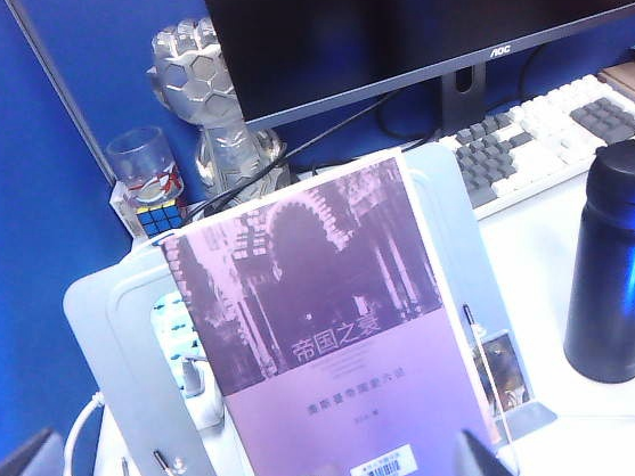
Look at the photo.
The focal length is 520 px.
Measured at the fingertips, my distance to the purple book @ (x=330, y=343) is 0.224 metres.
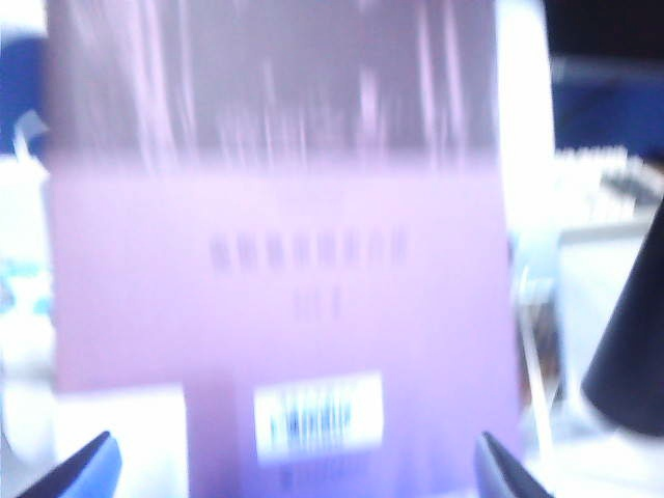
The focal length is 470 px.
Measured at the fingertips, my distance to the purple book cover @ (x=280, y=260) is 0.064 metres.
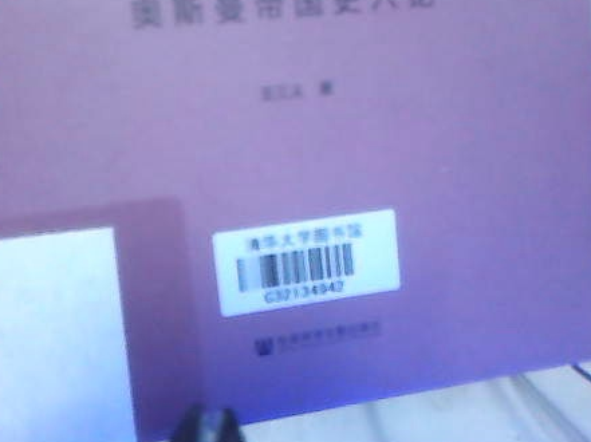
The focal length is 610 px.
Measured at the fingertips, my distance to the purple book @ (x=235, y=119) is 0.059 metres.
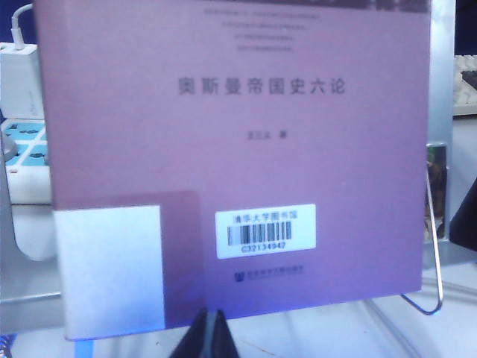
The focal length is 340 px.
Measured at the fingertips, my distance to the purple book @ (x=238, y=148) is 0.059 metres.
